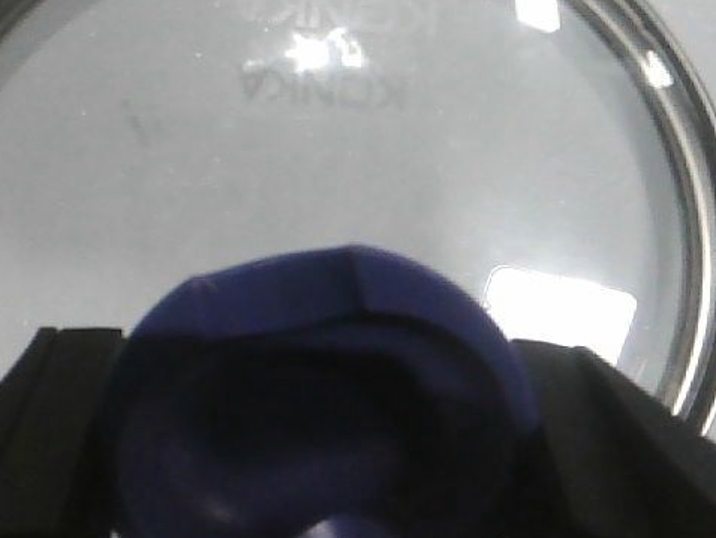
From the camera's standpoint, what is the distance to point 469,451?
9.4 cm

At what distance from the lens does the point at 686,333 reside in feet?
0.540

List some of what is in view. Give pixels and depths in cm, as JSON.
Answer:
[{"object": "blue knob", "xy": [328, 399], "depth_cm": 9.2}]

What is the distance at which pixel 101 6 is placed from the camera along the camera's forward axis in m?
0.138

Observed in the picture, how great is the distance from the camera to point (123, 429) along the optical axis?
0.292 feet

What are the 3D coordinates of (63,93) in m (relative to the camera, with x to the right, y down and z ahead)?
(-0.059, -0.035, 0.143)

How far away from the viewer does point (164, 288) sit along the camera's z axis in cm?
15.6

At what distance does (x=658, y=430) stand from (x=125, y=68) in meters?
0.113

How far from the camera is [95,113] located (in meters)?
0.144

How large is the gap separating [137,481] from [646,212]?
0.389ft

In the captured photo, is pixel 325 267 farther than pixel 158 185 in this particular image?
No

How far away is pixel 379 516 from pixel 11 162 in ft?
0.340

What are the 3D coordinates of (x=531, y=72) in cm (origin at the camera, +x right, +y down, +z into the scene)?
(3.5, -4.0, 14.9)

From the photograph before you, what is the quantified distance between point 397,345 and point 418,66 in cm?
7.5

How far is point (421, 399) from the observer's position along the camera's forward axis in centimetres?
9.3

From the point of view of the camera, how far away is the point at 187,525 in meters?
0.092

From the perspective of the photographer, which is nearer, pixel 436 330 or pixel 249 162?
pixel 436 330

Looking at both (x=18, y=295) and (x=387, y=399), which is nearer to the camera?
(x=387, y=399)
